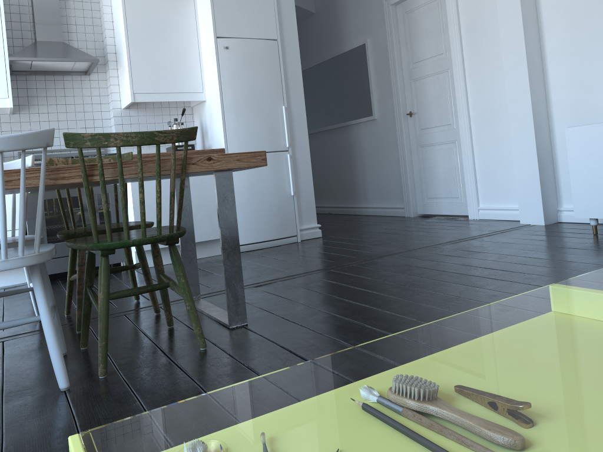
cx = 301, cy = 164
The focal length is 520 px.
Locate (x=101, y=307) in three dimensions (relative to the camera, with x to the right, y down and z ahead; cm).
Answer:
(-68, 49, 178)

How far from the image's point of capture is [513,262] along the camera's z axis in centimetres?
287

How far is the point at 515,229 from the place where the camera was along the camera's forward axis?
4.04 metres

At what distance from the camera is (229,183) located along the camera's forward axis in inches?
85.9

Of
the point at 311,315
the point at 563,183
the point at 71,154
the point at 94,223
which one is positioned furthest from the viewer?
the point at 71,154

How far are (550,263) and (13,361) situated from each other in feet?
8.38

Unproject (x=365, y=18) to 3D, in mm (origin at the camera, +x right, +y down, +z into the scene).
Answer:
(765, -1729, 6150)

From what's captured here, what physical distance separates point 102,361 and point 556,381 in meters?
8.18

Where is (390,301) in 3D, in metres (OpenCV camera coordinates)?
(0.40, 0.61, 2.32)

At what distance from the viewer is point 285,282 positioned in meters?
2.94

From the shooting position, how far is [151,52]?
438 centimetres

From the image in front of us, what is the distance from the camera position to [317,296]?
2544 mm

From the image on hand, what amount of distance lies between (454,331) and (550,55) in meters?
4.25

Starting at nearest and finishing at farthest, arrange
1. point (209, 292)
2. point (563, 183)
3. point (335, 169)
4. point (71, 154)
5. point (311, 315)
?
point (311, 315), point (209, 292), point (563, 183), point (71, 154), point (335, 169)

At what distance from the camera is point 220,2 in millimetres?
4371

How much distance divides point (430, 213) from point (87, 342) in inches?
163

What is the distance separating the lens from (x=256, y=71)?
4.47 metres

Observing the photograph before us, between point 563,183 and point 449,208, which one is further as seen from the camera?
point 449,208

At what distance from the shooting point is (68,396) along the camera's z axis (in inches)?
62.7

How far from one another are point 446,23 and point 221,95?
7.89ft

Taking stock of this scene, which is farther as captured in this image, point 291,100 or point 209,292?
point 291,100

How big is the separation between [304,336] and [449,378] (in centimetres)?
734

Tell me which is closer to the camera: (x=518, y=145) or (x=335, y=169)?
(x=518, y=145)
